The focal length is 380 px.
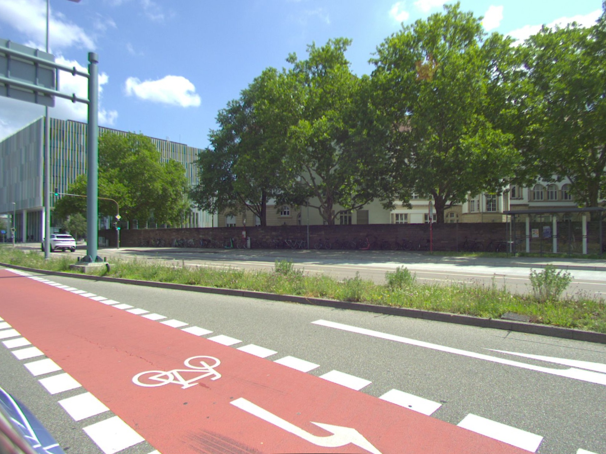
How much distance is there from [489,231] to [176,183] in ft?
136

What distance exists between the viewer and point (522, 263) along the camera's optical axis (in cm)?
1712

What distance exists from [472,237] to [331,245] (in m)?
11.7

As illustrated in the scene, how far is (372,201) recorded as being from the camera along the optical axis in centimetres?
3819

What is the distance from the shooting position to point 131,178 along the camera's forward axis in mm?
52299

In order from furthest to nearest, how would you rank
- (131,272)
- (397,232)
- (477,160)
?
(397,232) → (477,160) → (131,272)

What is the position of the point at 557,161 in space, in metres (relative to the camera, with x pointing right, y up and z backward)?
(18.88, 4.71, -27.16)

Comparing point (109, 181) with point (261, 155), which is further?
point (109, 181)

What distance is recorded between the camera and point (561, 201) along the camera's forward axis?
194 ft

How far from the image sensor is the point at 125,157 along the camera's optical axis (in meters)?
53.1

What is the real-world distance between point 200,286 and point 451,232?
24.5m

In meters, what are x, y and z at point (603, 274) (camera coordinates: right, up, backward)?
(11.46, -1.78, -13.91)

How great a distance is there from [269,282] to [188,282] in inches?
83.7

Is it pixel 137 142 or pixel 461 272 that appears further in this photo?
pixel 137 142

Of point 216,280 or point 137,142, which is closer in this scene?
point 216,280

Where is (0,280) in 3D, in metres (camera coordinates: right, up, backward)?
(-9.68, -1.67, -12.59)

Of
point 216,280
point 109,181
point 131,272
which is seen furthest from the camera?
point 109,181

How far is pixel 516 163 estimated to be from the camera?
2093 cm

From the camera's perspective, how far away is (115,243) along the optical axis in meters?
54.4

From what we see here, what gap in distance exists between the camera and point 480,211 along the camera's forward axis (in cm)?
5405

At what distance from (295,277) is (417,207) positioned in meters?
53.3

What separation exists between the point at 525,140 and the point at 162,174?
44131mm

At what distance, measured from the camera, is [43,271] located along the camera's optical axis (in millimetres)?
14098
